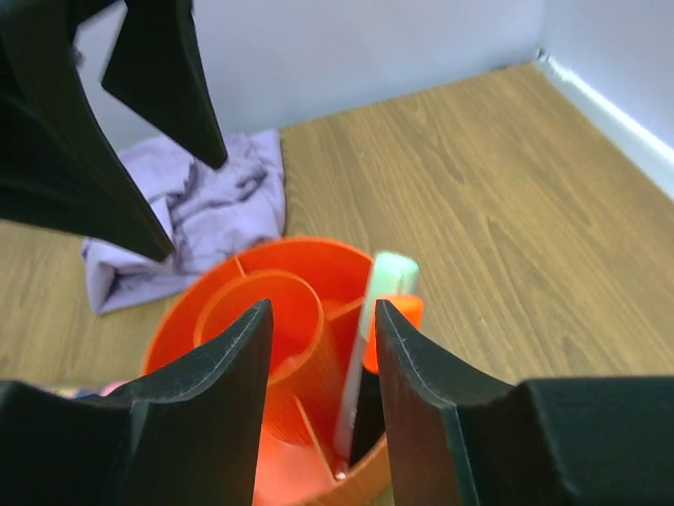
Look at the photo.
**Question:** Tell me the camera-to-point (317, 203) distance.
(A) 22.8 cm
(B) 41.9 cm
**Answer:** (B) 41.9 cm

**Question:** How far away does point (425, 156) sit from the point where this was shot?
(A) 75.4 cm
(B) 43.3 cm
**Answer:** (B) 43.3 cm

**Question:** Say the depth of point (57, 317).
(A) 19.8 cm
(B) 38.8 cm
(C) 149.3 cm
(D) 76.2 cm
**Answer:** (B) 38.8 cm

